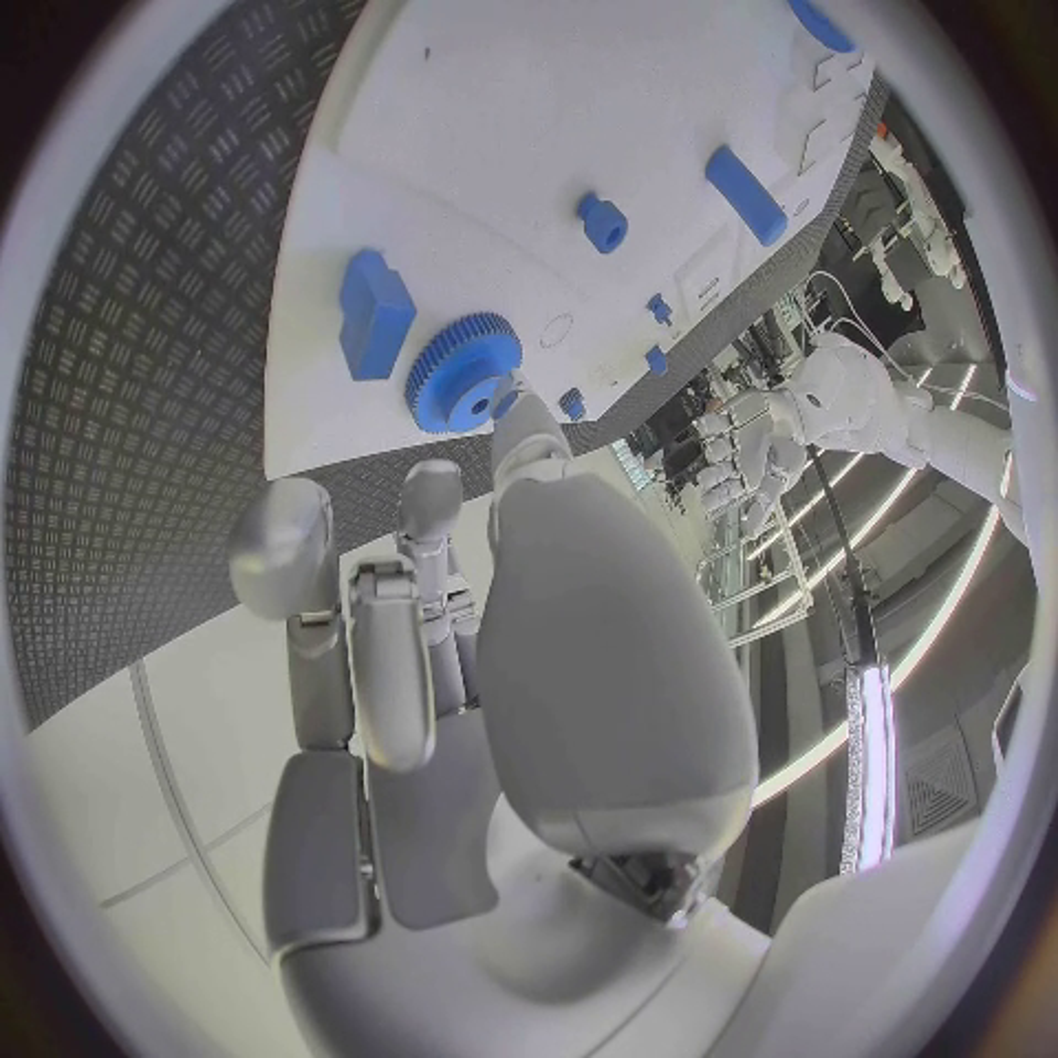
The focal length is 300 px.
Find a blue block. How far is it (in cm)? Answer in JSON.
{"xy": [378, 316], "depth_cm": 5.9}
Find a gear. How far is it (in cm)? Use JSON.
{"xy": [466, 369], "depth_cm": 11.9}
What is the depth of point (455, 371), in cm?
11.7
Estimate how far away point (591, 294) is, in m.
0.14
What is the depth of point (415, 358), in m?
0.11
